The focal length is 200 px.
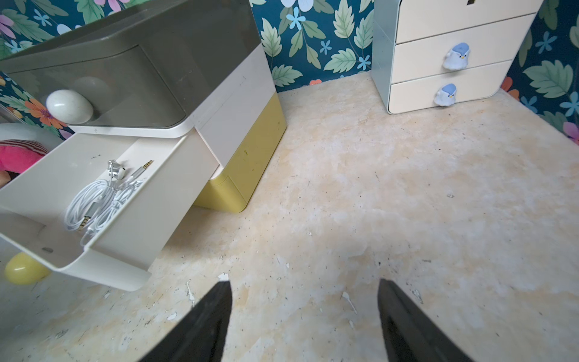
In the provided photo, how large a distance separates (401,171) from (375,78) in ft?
0.730

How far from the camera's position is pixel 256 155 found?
1.023ft

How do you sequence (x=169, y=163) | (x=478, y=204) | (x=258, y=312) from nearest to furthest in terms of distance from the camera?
(x=169, y=163) → (x=258, y=312) → (x=478, y=204)

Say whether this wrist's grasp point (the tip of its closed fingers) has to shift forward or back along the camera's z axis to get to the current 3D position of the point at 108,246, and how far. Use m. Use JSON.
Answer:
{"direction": "forward", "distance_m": 0.055}

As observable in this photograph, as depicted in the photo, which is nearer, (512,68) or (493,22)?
(493,22)

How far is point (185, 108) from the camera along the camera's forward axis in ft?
0.630

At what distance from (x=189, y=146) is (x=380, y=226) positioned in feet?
0.743

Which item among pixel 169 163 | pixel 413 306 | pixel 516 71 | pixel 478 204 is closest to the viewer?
pixel 413 306

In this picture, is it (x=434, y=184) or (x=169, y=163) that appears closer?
(x=169, y=163)

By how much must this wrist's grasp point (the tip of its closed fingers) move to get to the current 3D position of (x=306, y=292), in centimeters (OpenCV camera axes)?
(0.7, 6.4, 12.0)

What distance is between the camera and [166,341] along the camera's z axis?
0.197 ft

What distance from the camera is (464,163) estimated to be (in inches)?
10.66

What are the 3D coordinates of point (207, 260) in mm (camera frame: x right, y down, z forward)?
(-118, 101, 261)

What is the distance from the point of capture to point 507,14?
0.859 ft

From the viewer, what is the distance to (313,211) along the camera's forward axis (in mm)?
273

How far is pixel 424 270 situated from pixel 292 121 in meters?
0.319

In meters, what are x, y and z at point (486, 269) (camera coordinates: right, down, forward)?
(0.179, 0.083, 0.194)

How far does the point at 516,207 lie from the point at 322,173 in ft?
0.734

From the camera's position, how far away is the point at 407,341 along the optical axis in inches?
2.76

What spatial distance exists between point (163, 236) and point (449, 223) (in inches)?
11.71

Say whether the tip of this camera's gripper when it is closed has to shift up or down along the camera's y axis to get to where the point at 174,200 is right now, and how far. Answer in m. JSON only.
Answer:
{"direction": "up", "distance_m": 0.029}

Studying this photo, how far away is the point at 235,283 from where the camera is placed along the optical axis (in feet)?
0.774

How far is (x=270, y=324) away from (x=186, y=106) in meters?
0.215

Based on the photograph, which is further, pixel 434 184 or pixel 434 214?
pixel 434 184

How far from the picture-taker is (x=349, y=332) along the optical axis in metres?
0.187

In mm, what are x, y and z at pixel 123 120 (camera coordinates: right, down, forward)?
(-175, -51, 201)

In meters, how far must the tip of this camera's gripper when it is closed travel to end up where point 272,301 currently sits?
0.144
